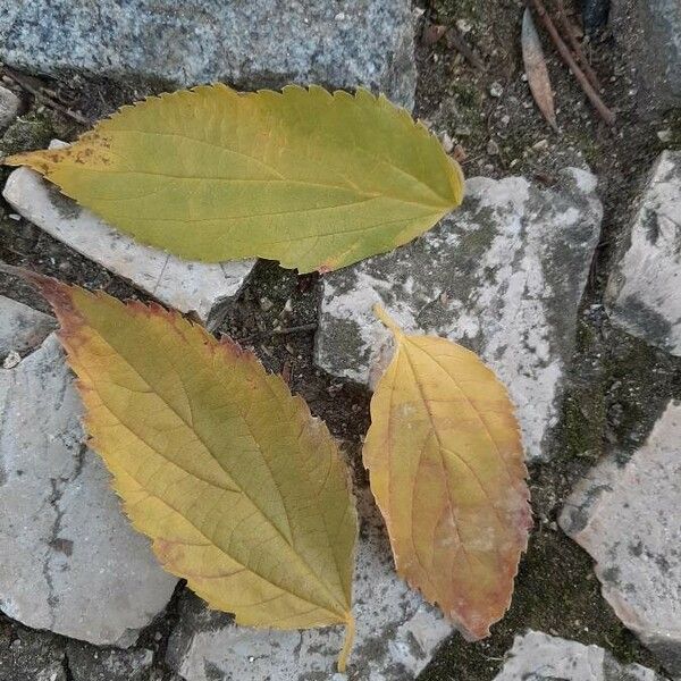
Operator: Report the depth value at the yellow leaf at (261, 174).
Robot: roughly 27.1 centimeters
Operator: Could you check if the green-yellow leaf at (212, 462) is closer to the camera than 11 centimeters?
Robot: no
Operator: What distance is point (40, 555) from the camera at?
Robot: roughly 27.6 centimeters
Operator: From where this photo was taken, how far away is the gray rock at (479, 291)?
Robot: roughly 28.3 centimeters
